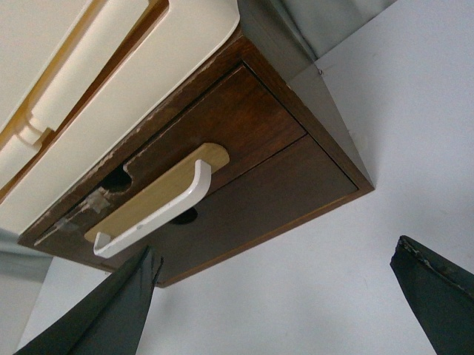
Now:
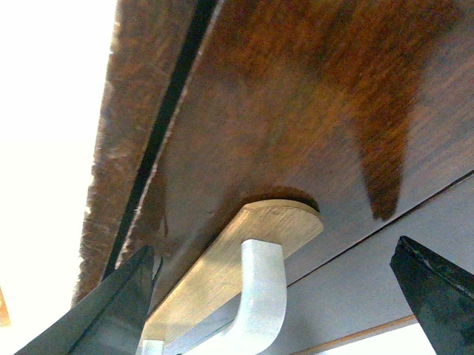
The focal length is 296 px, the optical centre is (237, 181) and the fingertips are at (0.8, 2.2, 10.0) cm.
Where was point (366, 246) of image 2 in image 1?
[245, 177]
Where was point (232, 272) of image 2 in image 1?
[183, 178]
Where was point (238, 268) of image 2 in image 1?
[187, 175]
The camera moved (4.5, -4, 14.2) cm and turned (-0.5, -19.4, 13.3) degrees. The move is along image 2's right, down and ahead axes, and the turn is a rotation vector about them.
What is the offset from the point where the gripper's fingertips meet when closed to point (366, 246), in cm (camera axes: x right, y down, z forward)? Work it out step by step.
Same point in image 1: (245, 177)
Lens distortion: small
Without the rotation = (245, 177) rotated by (0.5, 19.4, -13.3) degrees = (348, 160)
Parallax in y = 160 - 246 = -86 px
Pixels from centre = 160 - 181 = -21 px
Depth = (focal length * move down - pixels from centre * move ahead) / parallax = (296 * (-4) - (-21) * 14.2) / (-86) = (-1184 - (-298.2)) / (-86) = -885.8 / (-86) = 10.3 cm
Right of the camera = (x - centre x) * depth / focal length = (366 - 237) * 10.3 / 296 = 4.5 cm
Down from the camera = (y - centre y) * depth / focal length = (246 - 181) * 10.3 / 296 = 2.3 cm
Offset = (right, down, depth) - fingertips = (4.5, 2.3, 10.3) - (0.8, 2.2, 10.0) = (3.7, 0.1, 0.3) cm
Is that point where the fingertips would close? maybe
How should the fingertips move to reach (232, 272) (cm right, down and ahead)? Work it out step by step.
Same point in image 1: (183, 178)
Lens distortion: small
Without the rotation = (183, 178) rotated by (0.5, 19.4, -13.3) degrees = (284, 176)
Parallax in y = 176 - 272 = -96 px
Pixels from centre = 176 - 181 = -5 px
Depth = (focal length * move down - pixels from centre * move ahead) / parallax = (296 * (-4) - (-5) * 14.2) / (-96) = (-1184 - (-71)) / (-96) = -1113 / (-96) = 11.6 cm
Right of the camera = (x - centre x) * depth / focal length = (232 - 237) * 11.6 / 296 = -0.2 cm
Down from the camera = (y - centre y) * depth / focal length = (272 - 181) * 11.6 / 296 = 3.6 cm
Offset = (right, down, depth) - fingertips = (-0.2, 3.6, 11.6) - (0.8, 2.2, 10.0) = (-1.0, 1.4, 1.6) cm
Is that point where the fingertips would close? no
